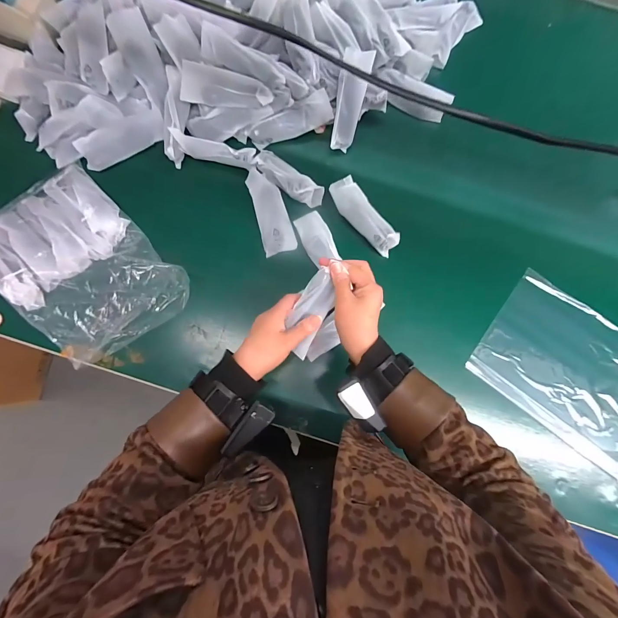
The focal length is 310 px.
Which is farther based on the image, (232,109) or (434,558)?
(232,109)

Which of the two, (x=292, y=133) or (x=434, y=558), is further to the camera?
(x=292, y=133)

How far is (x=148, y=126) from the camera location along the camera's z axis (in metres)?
0.554

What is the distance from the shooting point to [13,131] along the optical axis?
54.7cm

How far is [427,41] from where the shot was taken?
0.571 meters

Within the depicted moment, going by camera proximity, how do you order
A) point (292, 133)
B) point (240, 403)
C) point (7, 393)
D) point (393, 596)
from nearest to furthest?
point (393, 596) < point (240, 403) < point (292, 133) < point (7, 393)

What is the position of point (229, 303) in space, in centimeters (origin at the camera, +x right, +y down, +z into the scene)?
(-16.8, -1.1, 66.6)

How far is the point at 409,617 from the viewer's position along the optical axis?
0.165 m

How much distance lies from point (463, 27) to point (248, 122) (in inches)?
18.19

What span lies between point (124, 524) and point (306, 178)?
0.517 meters

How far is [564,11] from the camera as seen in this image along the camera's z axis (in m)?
0.621

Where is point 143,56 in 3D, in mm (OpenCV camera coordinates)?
(-277, -424, 527)

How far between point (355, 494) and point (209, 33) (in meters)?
0.659

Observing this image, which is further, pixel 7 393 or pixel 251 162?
pixel 7 393

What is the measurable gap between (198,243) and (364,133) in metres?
0.399

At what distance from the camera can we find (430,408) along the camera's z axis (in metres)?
0.343

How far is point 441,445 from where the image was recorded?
1.091ft

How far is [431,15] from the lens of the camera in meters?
0.595

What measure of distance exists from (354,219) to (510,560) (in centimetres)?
47.0

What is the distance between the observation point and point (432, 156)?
0.613 metres

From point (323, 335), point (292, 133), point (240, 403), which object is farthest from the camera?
point (292, 133)

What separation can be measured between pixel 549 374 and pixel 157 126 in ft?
2.653

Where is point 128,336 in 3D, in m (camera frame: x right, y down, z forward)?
(-0.287, 0.045, 0.501)
